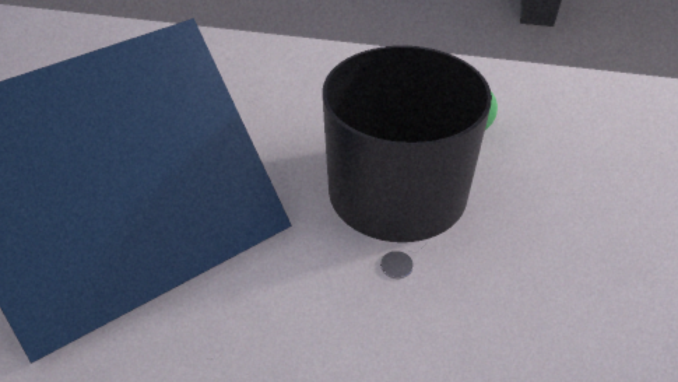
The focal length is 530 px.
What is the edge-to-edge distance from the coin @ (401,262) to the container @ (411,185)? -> 0.008 m.
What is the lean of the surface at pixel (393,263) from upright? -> 90 deg.
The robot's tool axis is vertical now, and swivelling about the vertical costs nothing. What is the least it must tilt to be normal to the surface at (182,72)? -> 46 deg.
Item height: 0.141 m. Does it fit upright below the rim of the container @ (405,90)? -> No.
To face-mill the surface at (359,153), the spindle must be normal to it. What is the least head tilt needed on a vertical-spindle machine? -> 89 deg.
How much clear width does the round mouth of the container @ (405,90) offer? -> 0.096 m.
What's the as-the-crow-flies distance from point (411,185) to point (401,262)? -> 0.054 m.
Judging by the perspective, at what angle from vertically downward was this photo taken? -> 44 deg.
